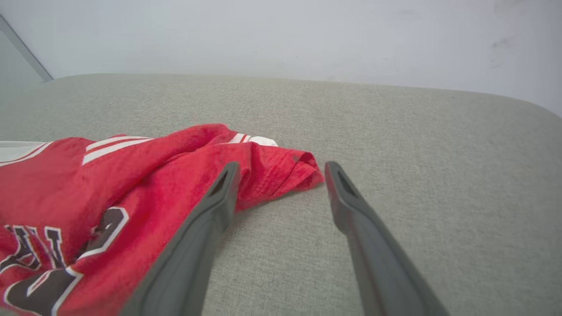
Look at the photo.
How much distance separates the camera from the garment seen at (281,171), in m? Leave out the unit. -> 0.195
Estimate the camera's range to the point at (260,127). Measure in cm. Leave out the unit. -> 28.4
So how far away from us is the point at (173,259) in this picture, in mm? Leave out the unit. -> 62
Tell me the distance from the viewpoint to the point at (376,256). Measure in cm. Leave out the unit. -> 6.5
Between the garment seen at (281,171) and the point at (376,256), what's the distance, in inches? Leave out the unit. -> 5.3
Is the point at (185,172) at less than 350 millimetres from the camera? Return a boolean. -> True
